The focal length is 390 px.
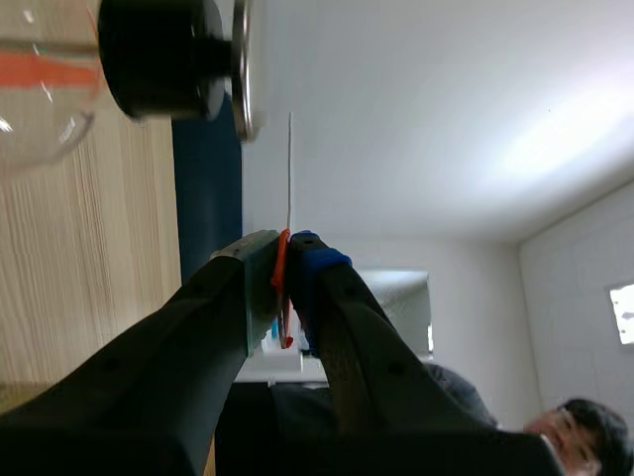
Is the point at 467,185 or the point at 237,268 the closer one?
the point at 237,268

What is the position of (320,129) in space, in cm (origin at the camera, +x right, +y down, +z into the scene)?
(-1.1, -42.9, 156.7)

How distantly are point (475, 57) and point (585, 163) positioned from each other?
0.938 m

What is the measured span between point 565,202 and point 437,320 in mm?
1086

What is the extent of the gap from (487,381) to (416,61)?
215.3 cm

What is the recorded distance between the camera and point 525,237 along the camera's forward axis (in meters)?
2.642

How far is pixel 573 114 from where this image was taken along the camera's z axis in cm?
141.9

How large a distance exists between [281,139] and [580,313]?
1.894 m

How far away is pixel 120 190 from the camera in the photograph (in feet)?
1.172

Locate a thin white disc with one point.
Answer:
(289, 169)

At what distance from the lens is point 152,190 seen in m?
0.436

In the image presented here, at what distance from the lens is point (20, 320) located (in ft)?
0.758

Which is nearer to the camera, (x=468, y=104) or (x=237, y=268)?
(x=237, y=268)

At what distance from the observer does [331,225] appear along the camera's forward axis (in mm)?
2578

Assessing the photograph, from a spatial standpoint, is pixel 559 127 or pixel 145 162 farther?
pixel 559 127

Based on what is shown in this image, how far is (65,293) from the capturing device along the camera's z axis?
276mm

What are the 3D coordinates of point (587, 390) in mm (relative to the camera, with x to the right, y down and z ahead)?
(1432, 836, 2067)

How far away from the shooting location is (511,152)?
1674 millimetres
